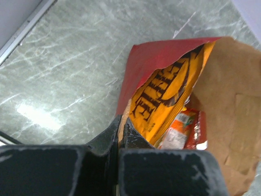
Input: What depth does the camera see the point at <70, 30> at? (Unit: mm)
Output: Roughly 389 millimetres from the viewpoint.
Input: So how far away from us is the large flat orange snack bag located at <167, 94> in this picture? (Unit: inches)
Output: The large flat orange snack bag located at <167, 94> sits about 8.9 inches away.
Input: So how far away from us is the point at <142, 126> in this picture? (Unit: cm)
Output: Maybe 22.9 centimetres.
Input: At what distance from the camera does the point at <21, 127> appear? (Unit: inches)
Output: Roughly 15.6 inches from the viewpoint.
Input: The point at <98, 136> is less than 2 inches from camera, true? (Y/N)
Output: N
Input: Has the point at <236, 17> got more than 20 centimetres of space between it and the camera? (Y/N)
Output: Y
